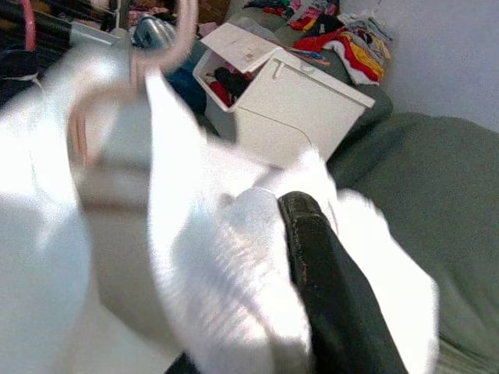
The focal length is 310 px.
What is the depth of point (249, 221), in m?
0.07
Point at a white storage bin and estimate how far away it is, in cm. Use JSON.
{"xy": [293, 107], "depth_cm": 79.9}
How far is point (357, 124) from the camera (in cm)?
96.3
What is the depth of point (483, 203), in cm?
63.4
